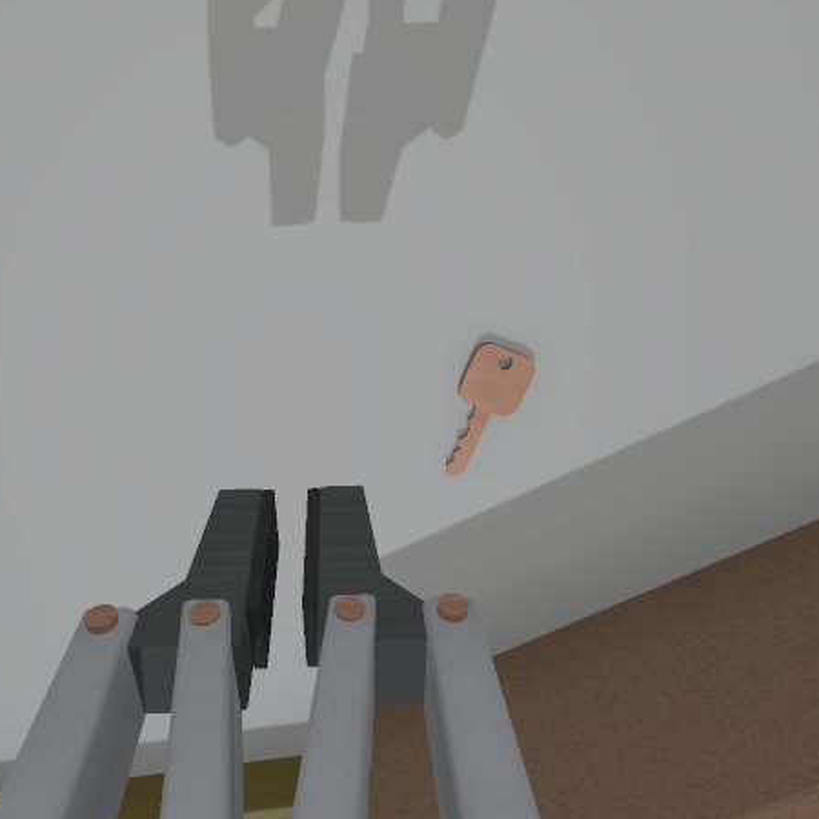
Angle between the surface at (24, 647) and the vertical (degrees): 90
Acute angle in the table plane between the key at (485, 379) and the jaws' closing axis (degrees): 67
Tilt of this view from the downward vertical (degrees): 20
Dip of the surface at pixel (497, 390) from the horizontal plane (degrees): 0
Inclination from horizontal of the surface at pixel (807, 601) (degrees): 90
